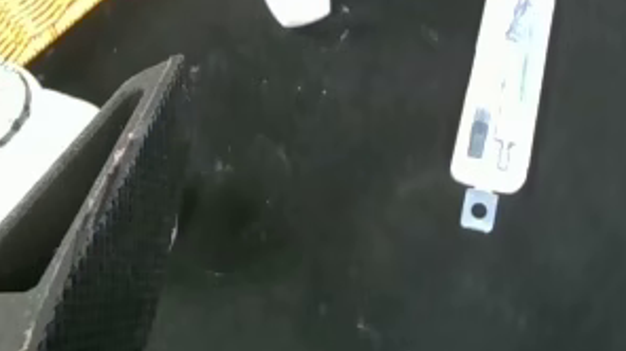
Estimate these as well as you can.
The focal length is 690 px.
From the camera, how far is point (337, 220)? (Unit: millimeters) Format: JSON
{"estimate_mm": 325}

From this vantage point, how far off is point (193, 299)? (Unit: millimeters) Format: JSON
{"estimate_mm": 319}

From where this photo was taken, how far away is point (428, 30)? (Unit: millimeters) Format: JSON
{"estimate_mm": 355}

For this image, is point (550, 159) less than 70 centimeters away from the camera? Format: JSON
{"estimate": true}

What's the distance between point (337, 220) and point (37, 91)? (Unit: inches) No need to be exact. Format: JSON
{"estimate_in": 6}

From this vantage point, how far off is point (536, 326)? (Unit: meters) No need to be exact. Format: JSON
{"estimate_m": 0.30}

